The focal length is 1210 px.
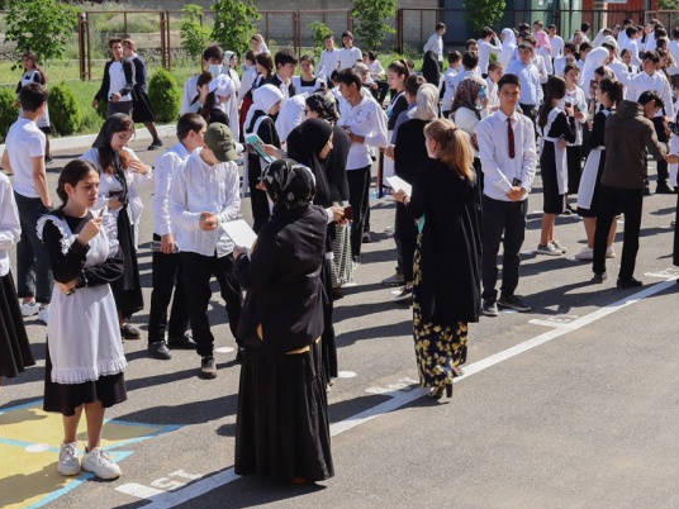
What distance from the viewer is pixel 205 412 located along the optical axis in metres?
8.22

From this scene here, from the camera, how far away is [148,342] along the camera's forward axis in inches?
381

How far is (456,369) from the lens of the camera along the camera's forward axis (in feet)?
28.7

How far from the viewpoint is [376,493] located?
6.78 meters

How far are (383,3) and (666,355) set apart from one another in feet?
93.9

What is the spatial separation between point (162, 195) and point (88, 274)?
8.21 ft

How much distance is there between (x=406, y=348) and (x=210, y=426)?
2.19m

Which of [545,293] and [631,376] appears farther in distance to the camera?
[545,293]

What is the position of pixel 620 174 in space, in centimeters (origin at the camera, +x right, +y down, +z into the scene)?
(264, -76, 1120)

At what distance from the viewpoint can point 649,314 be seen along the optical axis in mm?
10479

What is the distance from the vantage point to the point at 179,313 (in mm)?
9582

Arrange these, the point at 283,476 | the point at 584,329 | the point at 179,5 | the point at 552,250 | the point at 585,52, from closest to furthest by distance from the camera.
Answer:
the point at 283,476 < the point at 584,329 < the point at 552,250 < the point at 585,52 < the point at 179,5

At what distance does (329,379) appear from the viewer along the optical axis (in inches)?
335

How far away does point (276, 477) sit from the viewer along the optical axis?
6.88m

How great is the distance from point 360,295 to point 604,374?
3056 mm

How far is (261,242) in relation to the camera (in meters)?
6.65

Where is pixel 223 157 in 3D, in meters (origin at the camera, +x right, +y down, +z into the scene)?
(-0.86, -0.72, 9.11)

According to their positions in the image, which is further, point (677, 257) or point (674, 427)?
point (677, 257)

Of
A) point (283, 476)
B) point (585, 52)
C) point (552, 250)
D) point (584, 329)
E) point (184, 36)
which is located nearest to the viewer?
point (283, 476)

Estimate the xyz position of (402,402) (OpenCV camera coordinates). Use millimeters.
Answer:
(434, 1021, 8359)

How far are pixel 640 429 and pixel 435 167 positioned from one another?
229cm

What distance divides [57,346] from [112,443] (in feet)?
3.68
